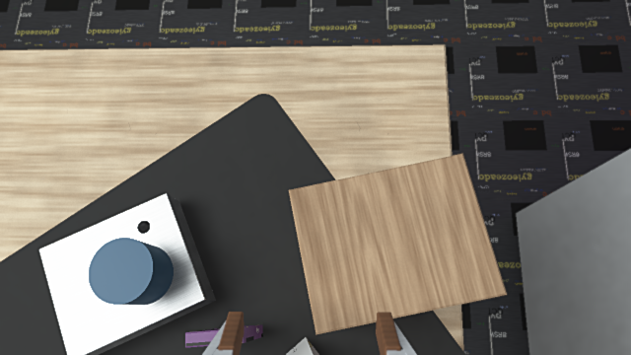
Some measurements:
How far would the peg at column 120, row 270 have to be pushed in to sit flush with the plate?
Approx. 3.9 centimeters.
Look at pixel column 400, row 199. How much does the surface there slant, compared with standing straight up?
Approx. 90 degrees.
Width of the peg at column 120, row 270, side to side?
Approx. 4.4 centimeters.
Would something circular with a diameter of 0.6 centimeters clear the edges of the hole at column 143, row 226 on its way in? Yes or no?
Yes.
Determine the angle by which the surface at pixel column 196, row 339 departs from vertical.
Approx. 90 degrees.
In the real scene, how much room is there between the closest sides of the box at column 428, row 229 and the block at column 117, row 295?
Approx. 8.3 centimeters.
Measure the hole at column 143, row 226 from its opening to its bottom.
Approx. 1.4 centimeters.
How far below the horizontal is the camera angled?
Approx. 74 degrees.
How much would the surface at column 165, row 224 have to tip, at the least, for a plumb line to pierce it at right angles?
Approx. 0 degrees.
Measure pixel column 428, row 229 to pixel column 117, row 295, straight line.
Approx. 21.0 centimeters.
